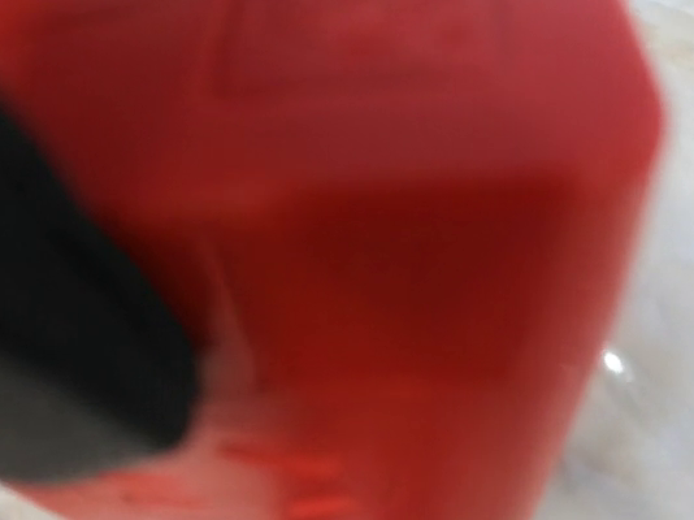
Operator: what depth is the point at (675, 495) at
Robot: 10.3 cm
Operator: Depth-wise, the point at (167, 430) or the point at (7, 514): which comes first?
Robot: The point at (167, 430)
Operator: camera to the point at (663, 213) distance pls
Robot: 13.5 cm
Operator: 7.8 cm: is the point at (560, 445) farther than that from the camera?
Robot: Yes
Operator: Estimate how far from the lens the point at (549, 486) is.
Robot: 10.6 cm
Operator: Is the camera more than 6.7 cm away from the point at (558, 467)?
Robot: Yes
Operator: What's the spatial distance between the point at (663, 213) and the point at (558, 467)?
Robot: 6.2 cm
